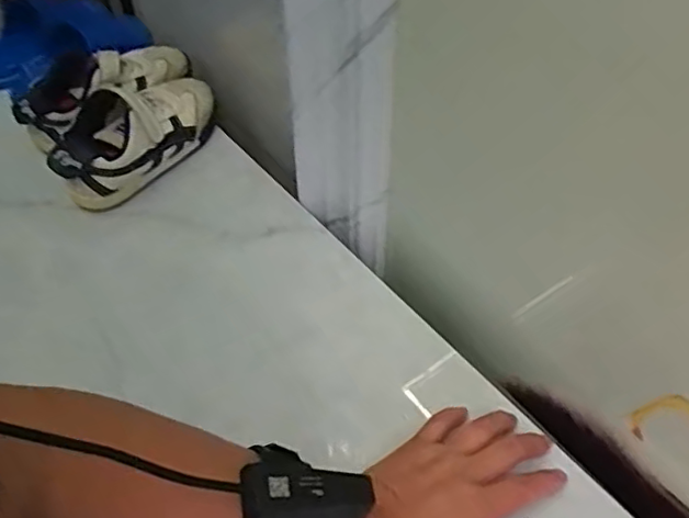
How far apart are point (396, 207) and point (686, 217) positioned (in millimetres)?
214

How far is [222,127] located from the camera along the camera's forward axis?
0.69 m

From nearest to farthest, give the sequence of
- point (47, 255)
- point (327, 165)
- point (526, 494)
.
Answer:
point (526, 494) < point (327, 165) < point (47, 255)

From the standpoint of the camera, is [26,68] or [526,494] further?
[26,68]

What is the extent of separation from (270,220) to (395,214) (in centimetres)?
12.0

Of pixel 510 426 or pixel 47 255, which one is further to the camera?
pixel 47 255

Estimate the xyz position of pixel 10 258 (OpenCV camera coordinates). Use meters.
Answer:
(-0.315, -0.001, 0.655)

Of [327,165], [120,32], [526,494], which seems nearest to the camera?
[526,494]

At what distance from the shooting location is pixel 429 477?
0.44 metres

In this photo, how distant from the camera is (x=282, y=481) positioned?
0.36 meters

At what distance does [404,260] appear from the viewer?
0.60m

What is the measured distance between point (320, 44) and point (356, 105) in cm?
5.2

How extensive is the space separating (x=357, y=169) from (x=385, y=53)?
0.12 meters

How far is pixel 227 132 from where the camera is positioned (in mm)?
688

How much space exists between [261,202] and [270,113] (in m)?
0.10

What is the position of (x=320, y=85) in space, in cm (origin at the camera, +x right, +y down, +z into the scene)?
(-1.8, -13.2, 52.7)

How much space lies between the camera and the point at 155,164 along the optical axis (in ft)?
2.09

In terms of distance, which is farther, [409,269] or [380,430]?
[409,269]

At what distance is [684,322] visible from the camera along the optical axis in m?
0.47

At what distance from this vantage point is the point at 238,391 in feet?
1.82

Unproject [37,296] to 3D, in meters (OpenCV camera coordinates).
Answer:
(-0.291, 0.036, 0.661)

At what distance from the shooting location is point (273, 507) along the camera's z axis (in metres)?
0.35

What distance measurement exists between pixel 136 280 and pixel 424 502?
0.34m
